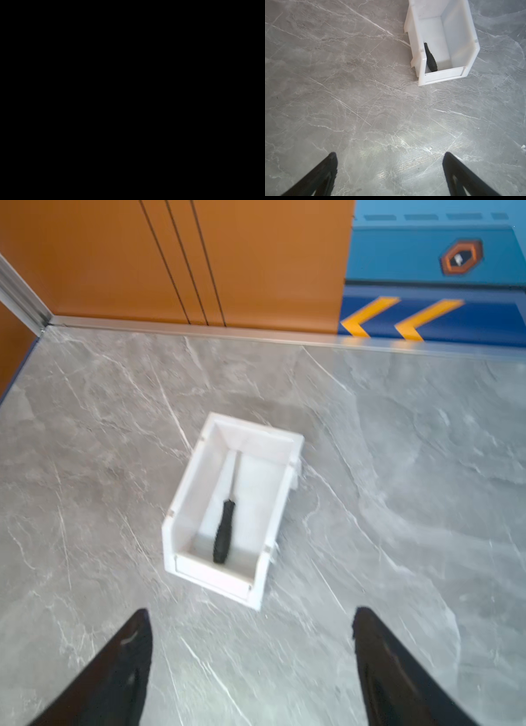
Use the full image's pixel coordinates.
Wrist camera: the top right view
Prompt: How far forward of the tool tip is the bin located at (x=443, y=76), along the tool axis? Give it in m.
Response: About 0.182 m, forward only.

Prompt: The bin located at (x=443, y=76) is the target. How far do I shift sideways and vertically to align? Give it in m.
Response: That's 0.121 m right and 0.013 m up.

